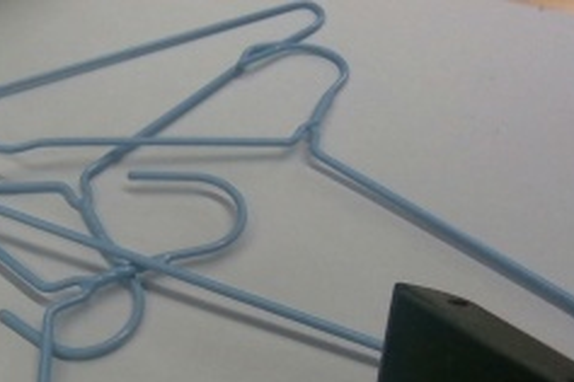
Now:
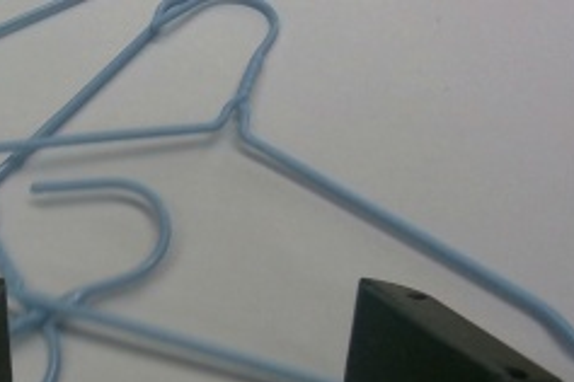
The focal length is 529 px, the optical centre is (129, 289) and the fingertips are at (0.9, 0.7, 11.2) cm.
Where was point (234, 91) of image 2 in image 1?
[308, 117]
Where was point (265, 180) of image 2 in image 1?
[331, 187]
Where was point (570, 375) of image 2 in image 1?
out of view
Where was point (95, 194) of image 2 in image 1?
[182, 186]
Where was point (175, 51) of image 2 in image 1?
[256, 86]
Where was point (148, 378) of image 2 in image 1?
[219, 331]
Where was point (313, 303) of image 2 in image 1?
[369, 285]
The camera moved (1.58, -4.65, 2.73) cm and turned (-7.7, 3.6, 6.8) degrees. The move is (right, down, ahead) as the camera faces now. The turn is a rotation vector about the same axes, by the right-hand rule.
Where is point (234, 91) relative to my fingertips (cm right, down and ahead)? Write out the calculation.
Match in image 1: (308, 117)
Lens distortion: small
Corrected for the turn = (308, 117) rotated by (7.7, -3.6, -6.8) degrees = (254, 19)
Shift in y = 19 - 91 = -72 px
Pixels from centre = 19 - 289 = -270 px
Depth = (focal length · move down - pixels from centre · move ahead) / shift = (529 · (-4.65) - (-270) · 2.73) / (-72) = (-2459.85 - (-737.1)) / (-72) = -1722.75 / (-72) = 23.9 cm
Right of the camera = (x - centre x) · depth / focal length = (234 - 129) · 23.9 / 529 = 4.7 cm
Down from the camera = (y - centre y) · depth / focal length = (91 - 289) · 23.9 / 529 = -8.9 cm
Offset = (right, down, depth) - fingertips = (4.7, -8.9, 23.9) - (0.9, 0.7, 11.2) = (3.8, -9.6, 12.7) cm
Between the fingers? no
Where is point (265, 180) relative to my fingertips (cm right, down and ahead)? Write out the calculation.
Match in image 1: (331, 187)
Lens distortion: small
Corrected for the turn = (331, 187) rotated by (7.7, -3.6, -6.8) degrees = (283, 92)
Shift in y = 92 - 180 = -88 px
Pixels from centre = 92 - 289 = -197 px
Depth = (focal length · move down - pixels from centre · move ahead) / shift = (529 · (-4.65) - (-197) · 2.73) / (-88) = (-2459.85 - (-537.81)) / (-88) = -1922.04 / (-88) = 21.8 cm
Right of the camera = (x - centre x) · depth / focal length = (265 - 129) · 21.8 / 529 = 5.6 cm
Down from the camera = (y - centre y) · depth / focal length = (180 - 289) · 21.8 / 529 = -4.5 cm
Offset = (right, down, depth) - fingertips = (5.6, -4.5, 21.8) - (0.9, 0.7, 11.2) = (4.7, -5.2, 10.6) cm
Between the fingers? no
